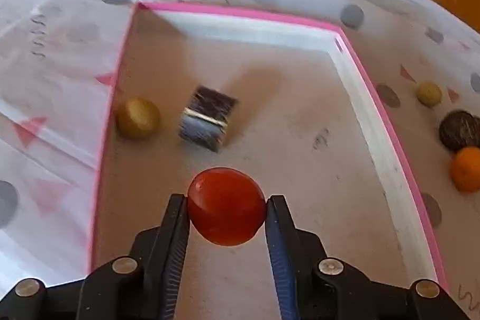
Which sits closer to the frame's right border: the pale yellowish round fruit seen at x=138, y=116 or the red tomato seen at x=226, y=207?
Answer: the red tomato
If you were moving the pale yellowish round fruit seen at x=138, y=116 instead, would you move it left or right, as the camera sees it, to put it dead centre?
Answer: right
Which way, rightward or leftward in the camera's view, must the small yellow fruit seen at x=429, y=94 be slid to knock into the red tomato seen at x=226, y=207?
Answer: leftward
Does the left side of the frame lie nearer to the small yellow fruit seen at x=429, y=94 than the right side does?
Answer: no
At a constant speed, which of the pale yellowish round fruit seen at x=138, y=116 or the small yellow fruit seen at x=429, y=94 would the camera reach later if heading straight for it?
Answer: the small yellow fruit
